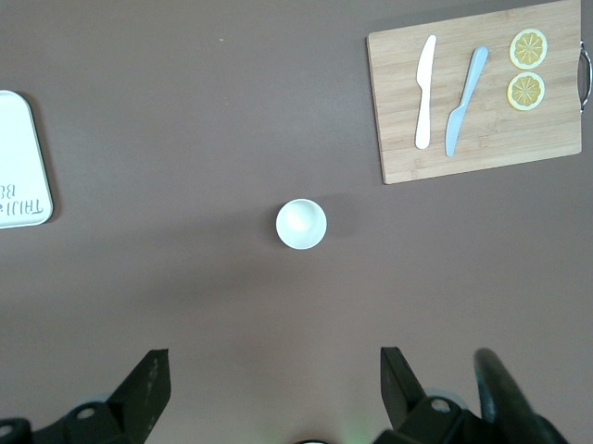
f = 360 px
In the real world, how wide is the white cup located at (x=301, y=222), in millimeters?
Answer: Roughly 81 mm.
